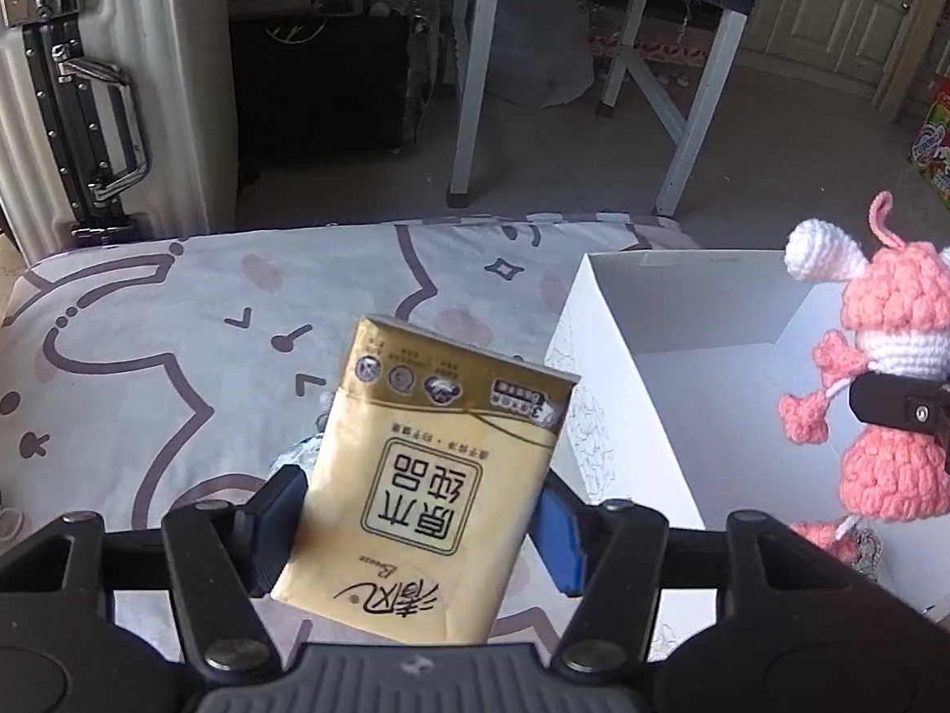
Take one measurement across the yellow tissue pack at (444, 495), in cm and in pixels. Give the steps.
Actual span ≈ 4.9 cm
Opposite edges: (317, 454), (528, 523)
Span in the image = √((528 − 317)² + (523 − 454)²) = 222 px
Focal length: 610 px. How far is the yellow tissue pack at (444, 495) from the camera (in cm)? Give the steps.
Distance = focal length × actual span / span in the image = 610 × 4.9 / 222 = 13.5 cm
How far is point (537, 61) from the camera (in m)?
1.061
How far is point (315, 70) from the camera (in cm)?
82.1
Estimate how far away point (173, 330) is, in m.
0.480
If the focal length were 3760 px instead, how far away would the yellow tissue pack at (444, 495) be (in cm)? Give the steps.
Distance = focal length × actual span / span in the image = 3760 × 4.9 / 222 = 83.0 cm
